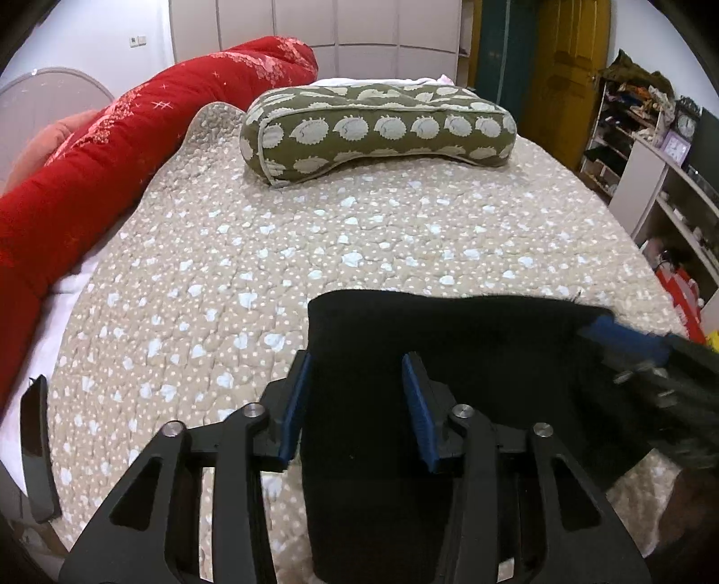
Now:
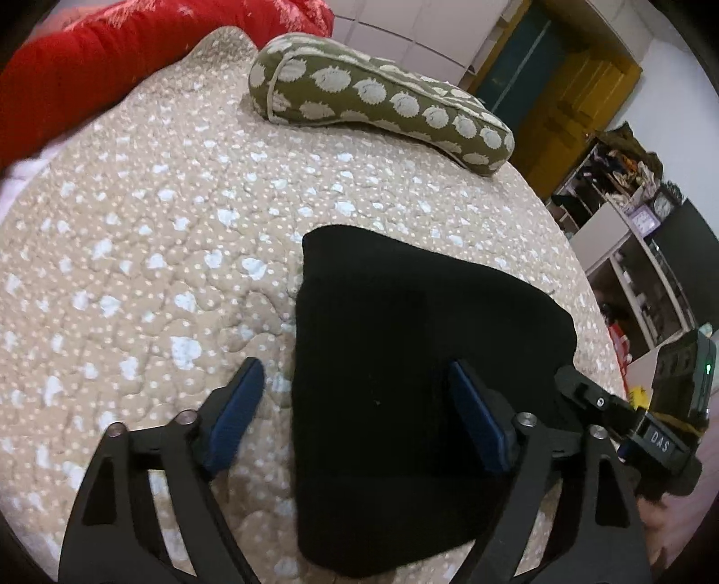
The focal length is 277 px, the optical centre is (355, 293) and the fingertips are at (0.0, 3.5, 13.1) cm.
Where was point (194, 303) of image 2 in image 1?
[232, 380]
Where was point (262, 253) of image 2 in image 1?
[279, 326]
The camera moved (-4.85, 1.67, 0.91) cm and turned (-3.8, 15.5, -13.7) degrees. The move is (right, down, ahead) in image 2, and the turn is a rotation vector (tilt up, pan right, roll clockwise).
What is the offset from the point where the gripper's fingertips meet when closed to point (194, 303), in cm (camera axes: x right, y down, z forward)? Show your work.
In image 1: (232, 380)
Lens distortion: noticeable, but triangulation still works here
With the camera's turn undone = (232, 380) rotated by (3.8, -15.5, 13.7) degrees = (111, 328)
Parallax in x = 111 - 194 = -83 px
Pixels from centre = 111 - 355 = -244 px
Depth = (focal length * move right - pixels from centre * move ahead) / parallax = (277 * (-4.85) - (-244) * 0.91) / (-83) = (-1343.45 - (-222.04)) / (-83) = -1121.41 / (-83) = 13.5 cm
Right of the camera: about -8.9 cm
Down from the camera: about 0.5 cm
Offset = (right, down, depth) - fingertips = (-8.9, 0.5, 13.5) - (0.0, 3.5, 13.1) = (-8.9, -3.0, 0.4) cm
Would closing now pinch that exact spot? no
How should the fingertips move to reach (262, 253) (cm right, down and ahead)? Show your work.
In image 1: (279, 326)
Lens distortion: small
With the camera's turn undone = (279, 326) rotated by (3.8, -15.5, 13.7) degrees = (186, 280)
Parallax in x = 186 - 262 = -76 px
Pixels from centre = 186 - 355 = -169 px
Depth = (focal length * move right - pixels from centre * move ahead) / parallax = (277 * (-4.85) - (-169) * 0.91) / (-76) = (-1343.45 - (-153.79)) / (-76) = -1189.66 / (-76) = 15.7 cm
Right of the camera: about -5.6 cm
Down from the camera: about -2.4 cm
Offset = (right, down, depth) - fingertips = (-5.6, -2.4, 15.7) - (0.0, 3.5, 13.1) = (-5.6, -5.9, 2.6) cm
Would closing now pinch that exact spot? no
